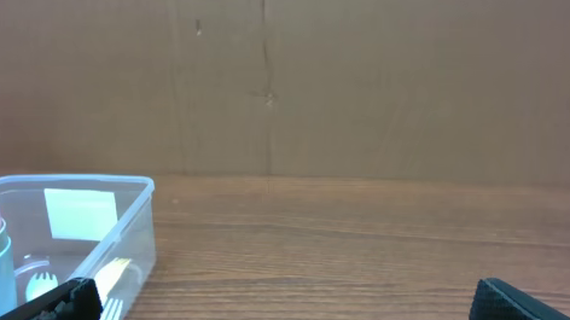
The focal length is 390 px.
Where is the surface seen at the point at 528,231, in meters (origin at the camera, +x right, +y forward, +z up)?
(0.304, 0.490, -0.089)

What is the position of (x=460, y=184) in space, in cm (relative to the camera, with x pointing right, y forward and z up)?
(27.3, 61.1, -3.8)

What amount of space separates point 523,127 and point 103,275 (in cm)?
58.1

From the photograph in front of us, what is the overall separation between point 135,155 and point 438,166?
50.2 centimetres

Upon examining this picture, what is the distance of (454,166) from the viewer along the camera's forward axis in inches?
24.14

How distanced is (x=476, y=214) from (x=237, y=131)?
0.371m

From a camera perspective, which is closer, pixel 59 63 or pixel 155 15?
pixel 155 15

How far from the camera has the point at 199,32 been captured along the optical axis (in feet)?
1.895

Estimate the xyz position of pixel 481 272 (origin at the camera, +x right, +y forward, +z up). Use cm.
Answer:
(20.9, 41.8, -12.0)

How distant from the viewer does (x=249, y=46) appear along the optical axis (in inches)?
22.74

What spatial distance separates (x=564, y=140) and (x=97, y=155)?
749mm

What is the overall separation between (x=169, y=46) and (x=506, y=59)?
487mm

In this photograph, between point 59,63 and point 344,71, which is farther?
point 59,63

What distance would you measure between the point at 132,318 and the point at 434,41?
50.5 centimetres

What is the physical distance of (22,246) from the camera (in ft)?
1.459

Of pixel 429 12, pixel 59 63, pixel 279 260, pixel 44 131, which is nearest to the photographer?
pixel 279 260

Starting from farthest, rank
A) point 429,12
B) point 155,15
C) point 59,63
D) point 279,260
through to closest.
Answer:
point 59,63 > point 155,15 > point 429,12 > point 279,260

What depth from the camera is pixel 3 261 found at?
315 millimetres

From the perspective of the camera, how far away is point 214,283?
410mm

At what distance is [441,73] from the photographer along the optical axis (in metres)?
0.561

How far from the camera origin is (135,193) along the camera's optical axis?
0.414 metres

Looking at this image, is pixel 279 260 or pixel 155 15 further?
pixel 155 15

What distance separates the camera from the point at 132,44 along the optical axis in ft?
1.954
